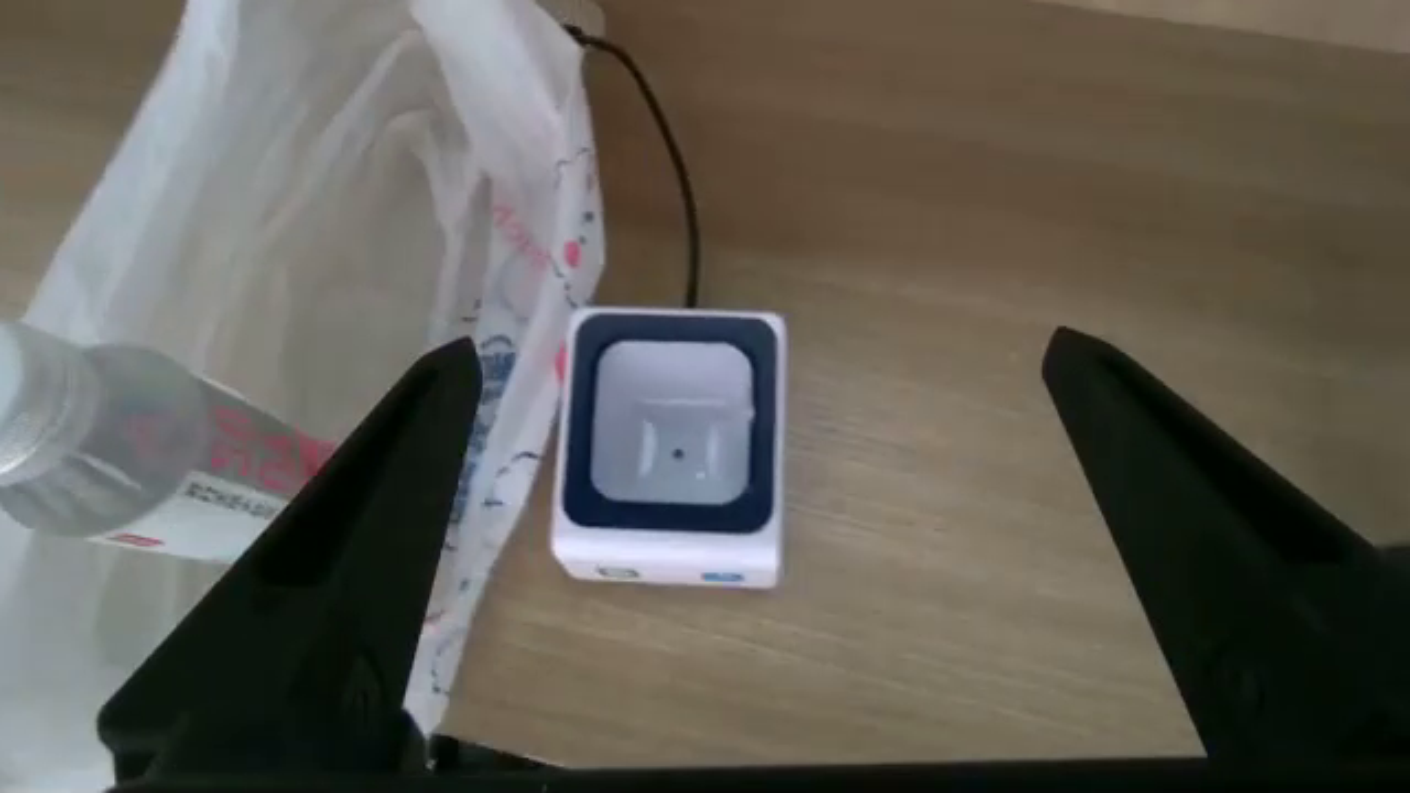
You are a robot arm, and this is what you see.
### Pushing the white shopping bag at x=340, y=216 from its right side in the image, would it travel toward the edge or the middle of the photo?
the edge

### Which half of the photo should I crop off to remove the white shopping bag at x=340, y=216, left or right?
left

